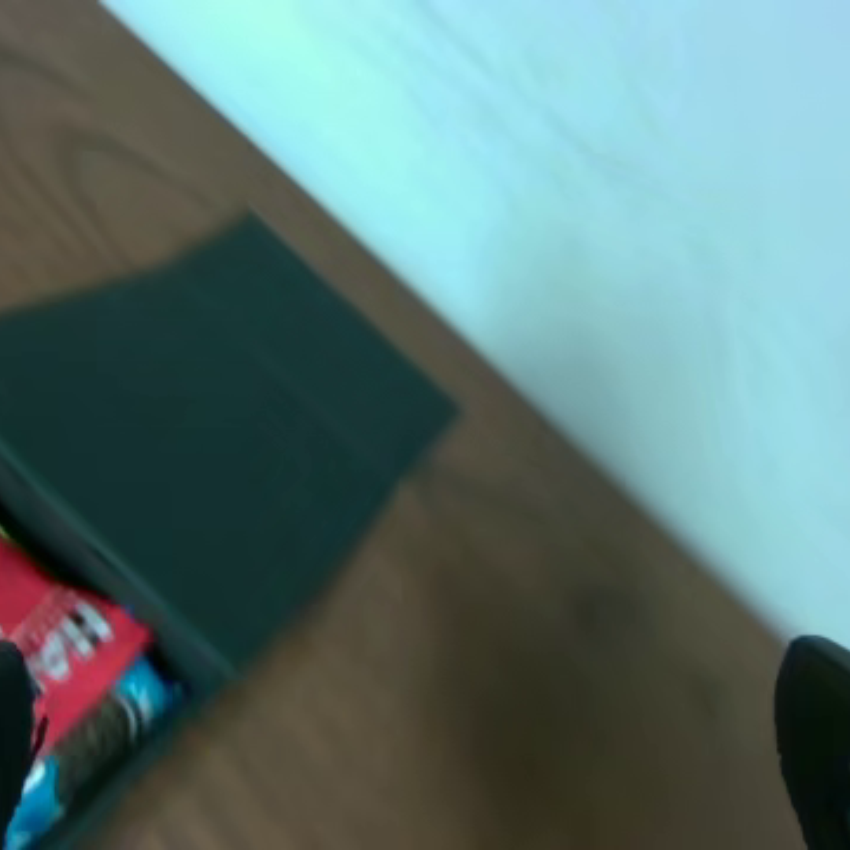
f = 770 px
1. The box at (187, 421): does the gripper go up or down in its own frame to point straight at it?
Down
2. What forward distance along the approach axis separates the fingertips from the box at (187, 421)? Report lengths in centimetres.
Approximately 28.8cm
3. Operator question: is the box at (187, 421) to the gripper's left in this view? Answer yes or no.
Yes
